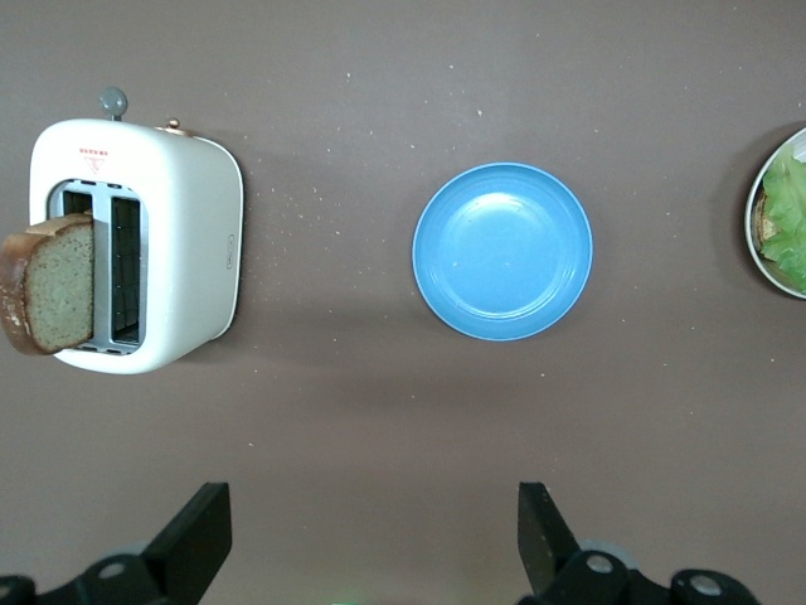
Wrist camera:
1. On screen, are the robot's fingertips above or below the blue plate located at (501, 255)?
Below
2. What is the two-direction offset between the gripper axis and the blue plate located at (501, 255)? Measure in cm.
Right: 11.8 centimeters; up: 8.8 centimeters
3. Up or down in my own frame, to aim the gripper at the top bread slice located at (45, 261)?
Up
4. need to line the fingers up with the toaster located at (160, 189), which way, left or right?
Left
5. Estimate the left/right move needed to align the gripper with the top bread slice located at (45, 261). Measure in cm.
Left: 26.5 centimeters
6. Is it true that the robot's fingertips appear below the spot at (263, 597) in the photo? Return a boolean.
False
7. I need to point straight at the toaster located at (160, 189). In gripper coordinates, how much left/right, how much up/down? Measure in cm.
Left: 19.7 centimeters; up: 14.0 centimeters
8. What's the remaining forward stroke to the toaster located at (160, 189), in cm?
Approx. 25.5 centimeters
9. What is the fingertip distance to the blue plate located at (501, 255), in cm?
Approx. 42.9 centimeters
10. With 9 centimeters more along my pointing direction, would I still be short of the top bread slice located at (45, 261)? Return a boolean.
True
